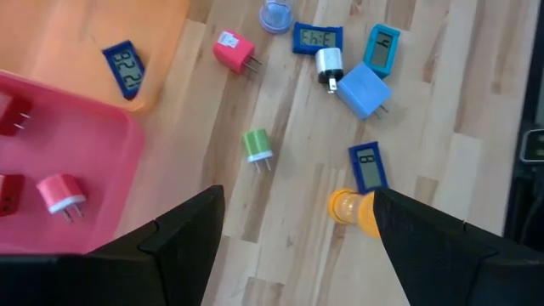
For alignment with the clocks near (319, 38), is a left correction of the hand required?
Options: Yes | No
No
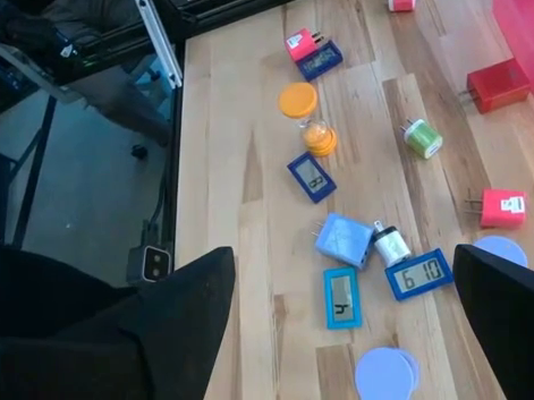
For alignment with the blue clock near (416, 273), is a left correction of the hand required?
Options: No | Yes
No
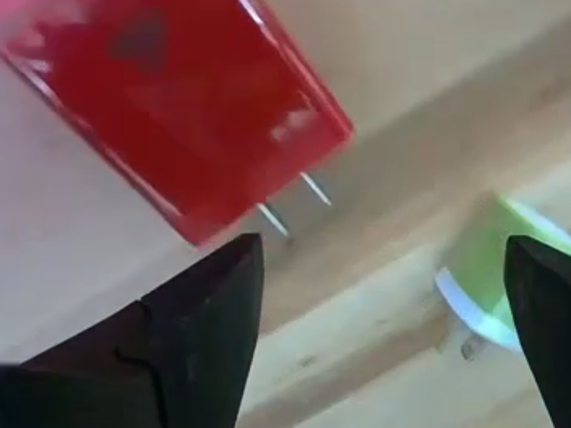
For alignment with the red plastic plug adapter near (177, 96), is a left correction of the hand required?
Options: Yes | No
Yes
